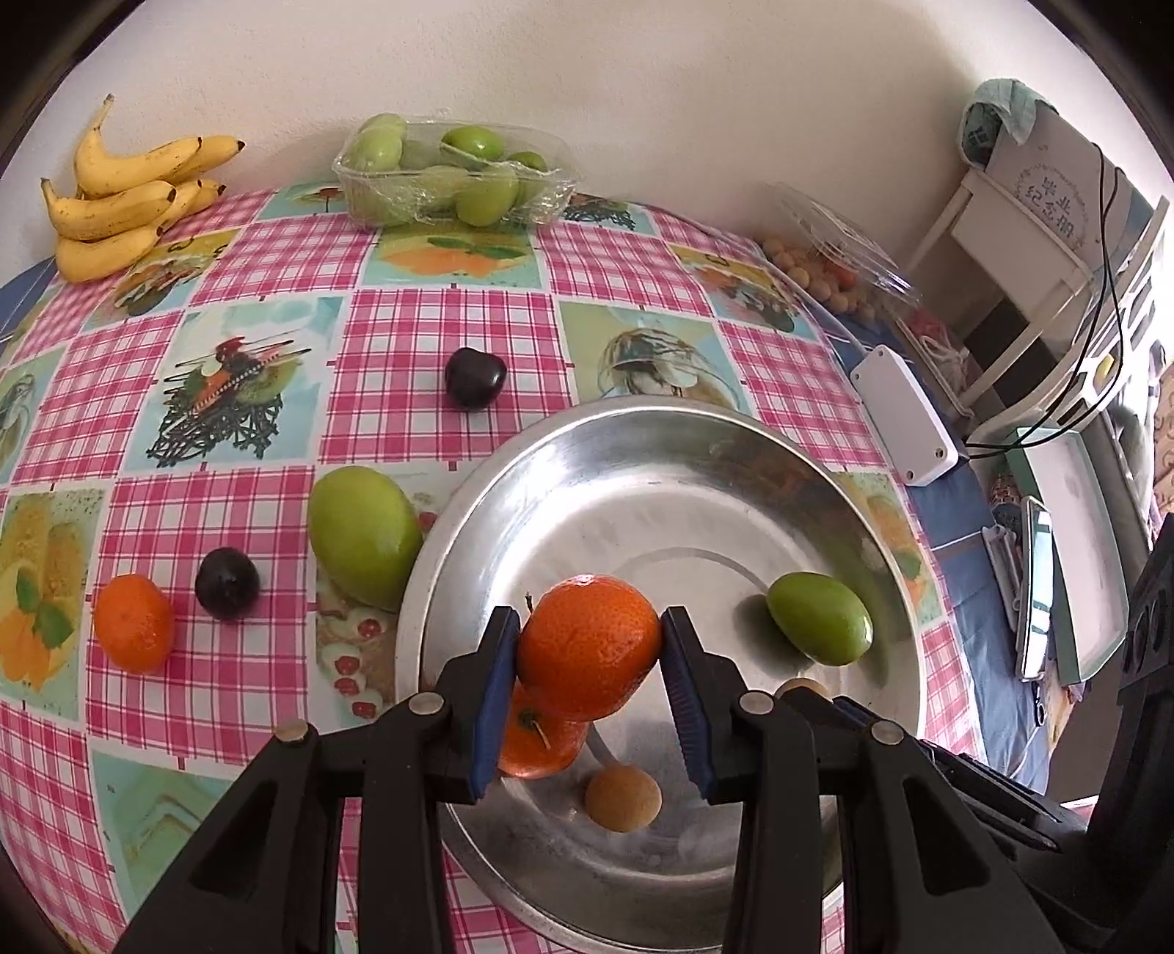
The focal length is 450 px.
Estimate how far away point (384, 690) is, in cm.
13.8
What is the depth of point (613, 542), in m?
0.192
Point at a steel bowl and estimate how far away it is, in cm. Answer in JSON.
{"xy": [687, 501], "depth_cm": 21.2}
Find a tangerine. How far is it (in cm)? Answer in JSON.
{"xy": [588, 643], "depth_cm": 10.1}
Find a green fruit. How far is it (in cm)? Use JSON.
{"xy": [825, 621], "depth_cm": 17.0}
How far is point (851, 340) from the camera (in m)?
0.337
